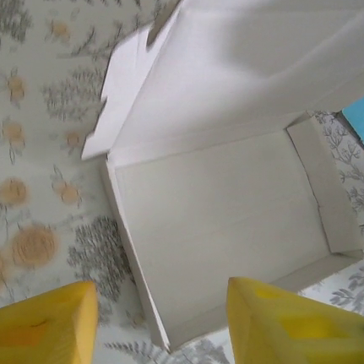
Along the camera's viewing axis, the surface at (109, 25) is 27.5 cm out.
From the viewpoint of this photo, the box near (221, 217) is 28.2 cm away.
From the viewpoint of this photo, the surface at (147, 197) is 25.8 cm away.
